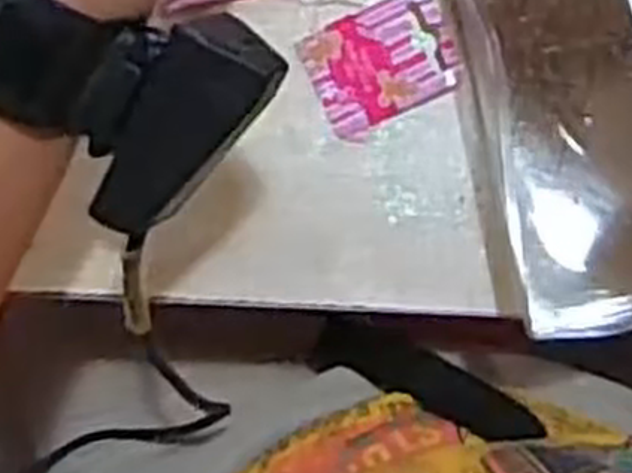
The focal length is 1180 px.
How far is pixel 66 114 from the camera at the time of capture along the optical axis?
35.7cm

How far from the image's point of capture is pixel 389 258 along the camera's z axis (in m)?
0.494

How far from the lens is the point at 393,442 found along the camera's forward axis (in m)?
0.545

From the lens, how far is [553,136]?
1.579ft

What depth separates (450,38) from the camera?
19.14 inches

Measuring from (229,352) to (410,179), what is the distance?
187 millimetres

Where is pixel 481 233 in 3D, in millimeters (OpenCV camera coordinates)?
(69, -1, 489)

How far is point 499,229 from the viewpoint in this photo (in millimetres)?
486

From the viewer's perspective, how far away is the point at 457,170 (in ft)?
1.610

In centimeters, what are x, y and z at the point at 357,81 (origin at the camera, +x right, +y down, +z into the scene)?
(1.8, -6.5, 49.1)

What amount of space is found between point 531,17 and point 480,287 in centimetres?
11.6

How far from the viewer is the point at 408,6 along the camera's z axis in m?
0.487

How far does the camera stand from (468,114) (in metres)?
0.488

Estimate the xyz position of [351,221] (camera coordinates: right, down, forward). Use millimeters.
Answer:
(16, -6, 494)
